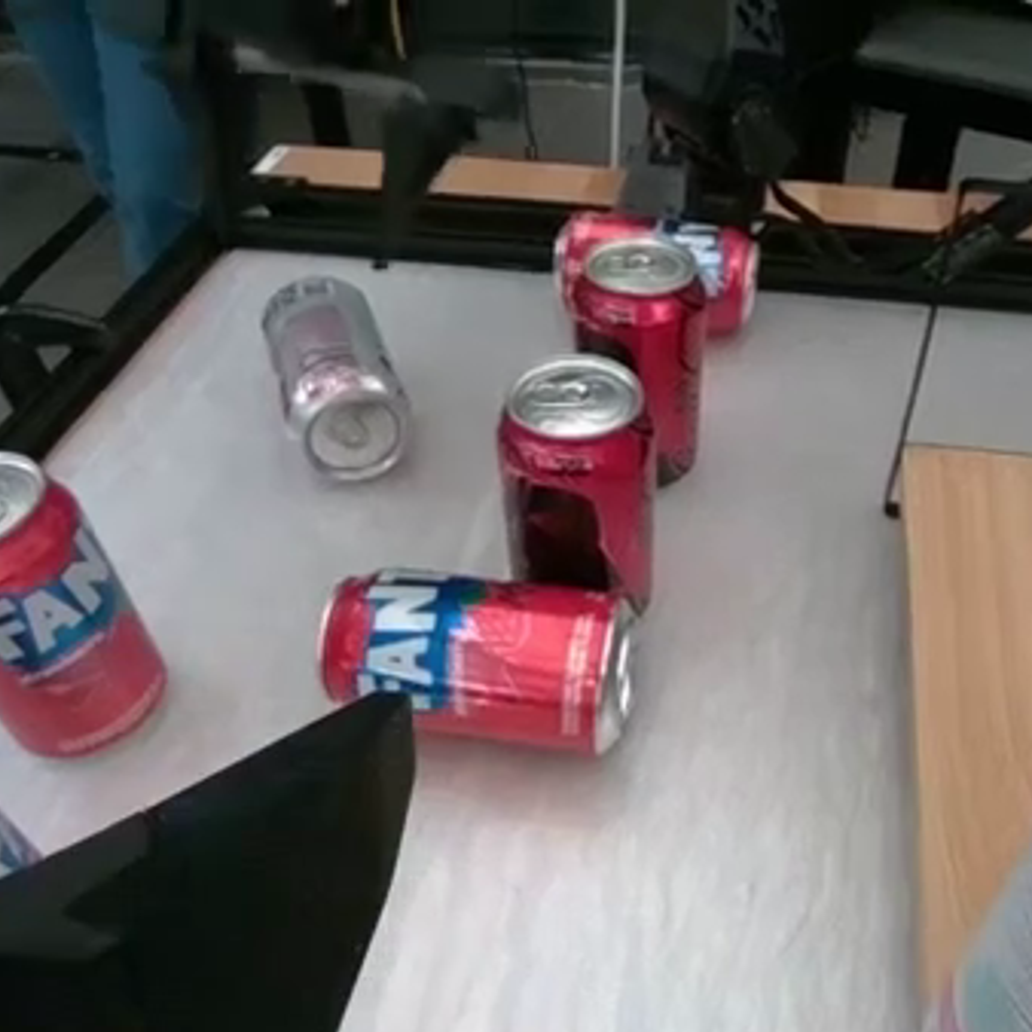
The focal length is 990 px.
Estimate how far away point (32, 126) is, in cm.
278.8
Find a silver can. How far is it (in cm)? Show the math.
Position in the image: (343, 398)
Edges: (283, 401), (386, 357)
Size in the image = sqrt((386 - 283)^2 + (401 - 357)^2) = 112 px
Physical size: about 5.8 cm
Distance from the camera = focal length * physical size / size in the image = 990 * 5.8 / 112 = 51.3 cm
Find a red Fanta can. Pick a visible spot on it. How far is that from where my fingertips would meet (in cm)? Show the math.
Where the fingertips would meet: pixel (732, 731), depth: about 11.0 cm
Red Fanta can: pixel (505, 654), depth: about 38.1 cm
Ahead = object depth - fingertip depth = 38.1 - 11.0 = 27.1 cm
Right of the fingertips: about -6.2 cm
Down from the fingertips: about 1.8 cm
Distance = sqrt(ahead^2 + right^2 + down^2) = sqrt(27.1^2 + (-6.2)^2 + 1.8^2) = 27.9 cm
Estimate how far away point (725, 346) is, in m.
0.632
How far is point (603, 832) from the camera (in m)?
0.395
